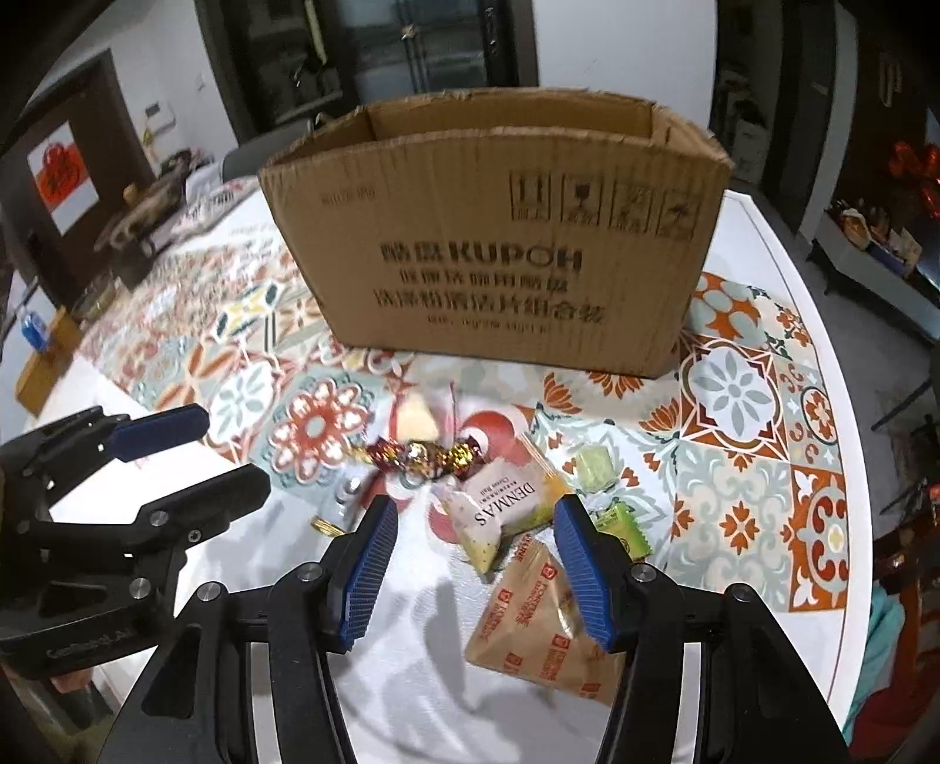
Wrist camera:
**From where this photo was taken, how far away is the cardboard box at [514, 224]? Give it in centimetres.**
Maybe 14.6 cm.

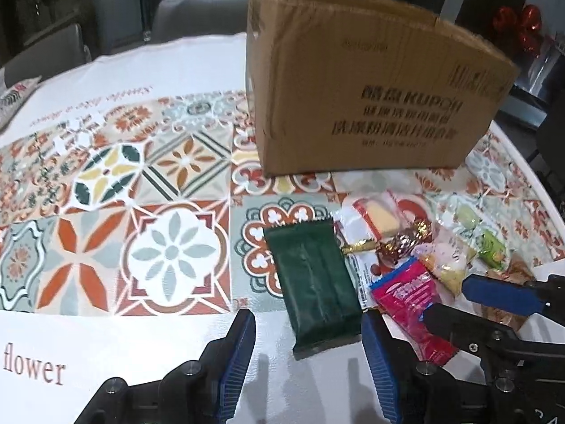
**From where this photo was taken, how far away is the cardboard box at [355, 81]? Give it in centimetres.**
Maybe 16.2 cm.

